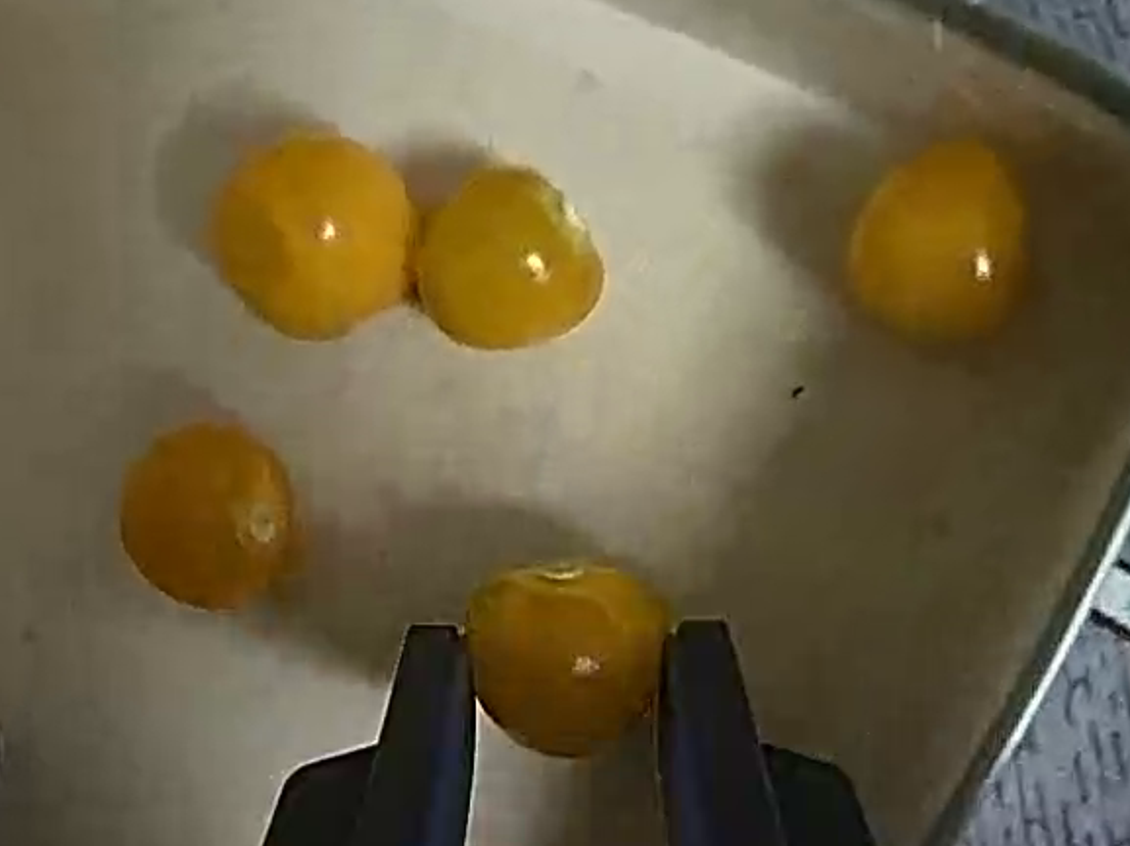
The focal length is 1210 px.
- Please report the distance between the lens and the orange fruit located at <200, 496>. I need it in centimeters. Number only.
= 13.2
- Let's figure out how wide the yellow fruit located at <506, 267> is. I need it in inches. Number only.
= 0.8
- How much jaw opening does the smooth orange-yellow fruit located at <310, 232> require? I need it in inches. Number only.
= 0.9
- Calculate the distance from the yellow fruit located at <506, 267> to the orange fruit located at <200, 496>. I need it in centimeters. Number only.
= 4.3
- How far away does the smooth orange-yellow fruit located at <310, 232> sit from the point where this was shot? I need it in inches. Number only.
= 5.2
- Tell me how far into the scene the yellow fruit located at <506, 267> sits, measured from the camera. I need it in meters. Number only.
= 0.129
